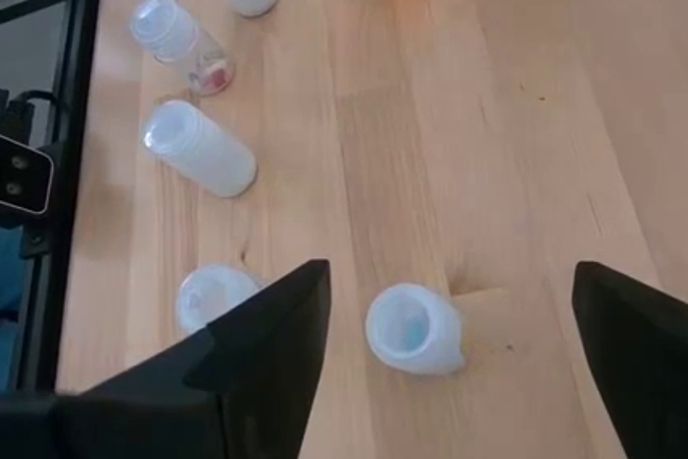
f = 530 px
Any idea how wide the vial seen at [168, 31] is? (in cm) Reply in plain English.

The vial seen at [168, 31] is roughly 3.0cm across.

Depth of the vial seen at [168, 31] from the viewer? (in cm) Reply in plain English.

The vial seen at [168, 31] lies at roughly 29.7cm from the camera.

